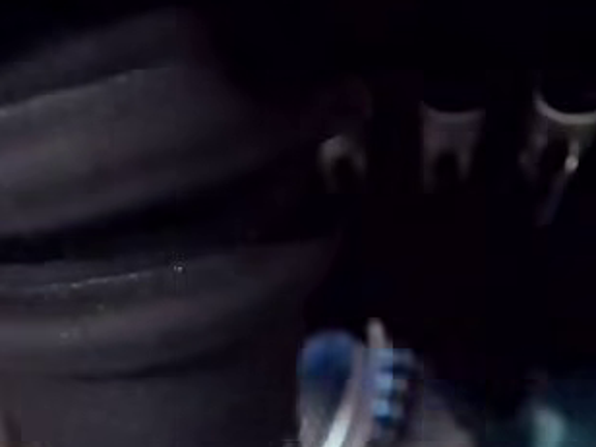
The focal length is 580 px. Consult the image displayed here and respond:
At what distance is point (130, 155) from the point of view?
56 millimetres

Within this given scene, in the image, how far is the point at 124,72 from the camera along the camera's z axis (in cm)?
5.4

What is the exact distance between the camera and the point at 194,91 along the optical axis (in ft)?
0.181

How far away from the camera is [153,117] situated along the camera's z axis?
0.055 meters

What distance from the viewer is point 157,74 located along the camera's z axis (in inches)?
2.13

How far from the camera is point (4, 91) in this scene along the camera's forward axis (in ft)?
0.187
